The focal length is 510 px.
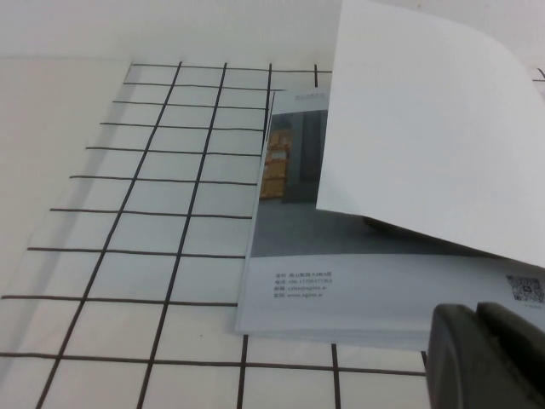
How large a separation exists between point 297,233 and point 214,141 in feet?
0.459

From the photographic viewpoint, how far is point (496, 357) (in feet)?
0.285

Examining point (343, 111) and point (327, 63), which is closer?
point (343, 111)

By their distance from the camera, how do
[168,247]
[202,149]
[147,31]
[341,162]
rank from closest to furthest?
[341,162] → [168,247] → [202,149] → [147,31]

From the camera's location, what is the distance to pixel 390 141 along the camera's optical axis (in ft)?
0.978

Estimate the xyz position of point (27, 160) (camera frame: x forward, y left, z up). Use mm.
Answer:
(411, 191, 40)

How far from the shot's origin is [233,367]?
27.0cm

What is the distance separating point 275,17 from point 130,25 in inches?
5.83

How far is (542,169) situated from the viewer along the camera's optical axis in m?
0.332

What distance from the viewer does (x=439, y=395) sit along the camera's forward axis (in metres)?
0.104

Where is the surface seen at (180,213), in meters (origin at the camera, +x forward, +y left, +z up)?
(0.363, 0.063, -0.001)

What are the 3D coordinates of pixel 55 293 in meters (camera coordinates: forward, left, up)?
(0.309, 0.127, -0.049)

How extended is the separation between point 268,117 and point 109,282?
0.217 meters

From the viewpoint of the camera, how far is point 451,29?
0.436 metres

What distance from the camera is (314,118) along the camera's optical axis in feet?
1.462

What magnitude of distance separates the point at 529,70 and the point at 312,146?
0.936ft

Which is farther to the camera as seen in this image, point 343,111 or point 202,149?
point 202,149

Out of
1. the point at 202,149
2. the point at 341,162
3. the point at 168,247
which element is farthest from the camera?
the point at 202,149

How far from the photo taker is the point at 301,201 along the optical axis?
0.358m

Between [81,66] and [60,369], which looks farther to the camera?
[81,66]

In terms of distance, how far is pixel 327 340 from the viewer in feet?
0.915

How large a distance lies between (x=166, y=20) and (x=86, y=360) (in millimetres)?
369
